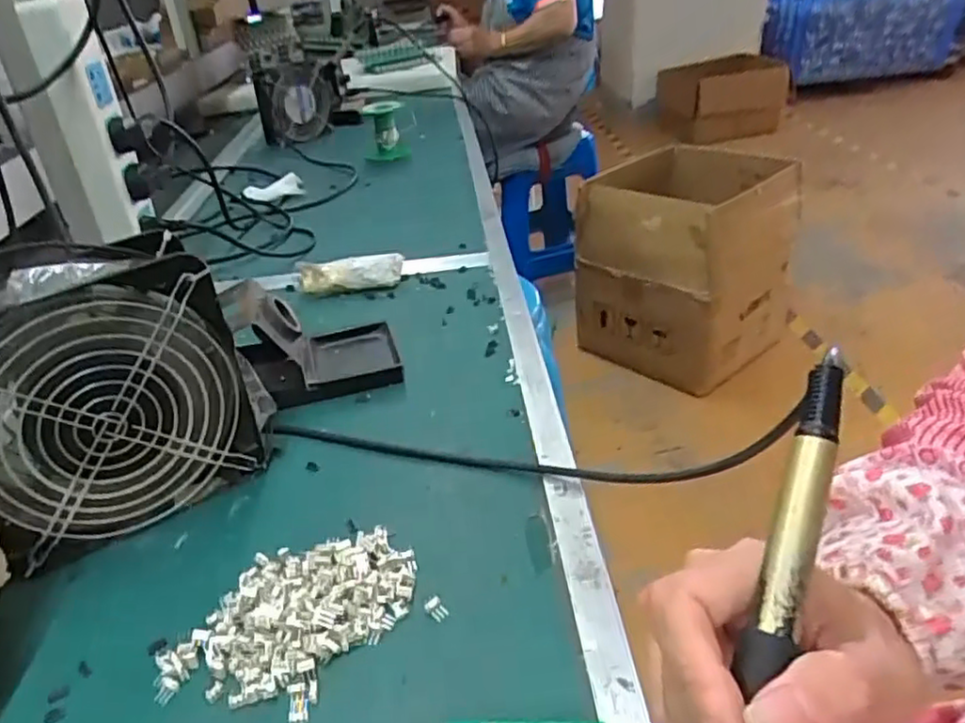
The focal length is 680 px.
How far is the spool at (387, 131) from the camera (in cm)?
99.6
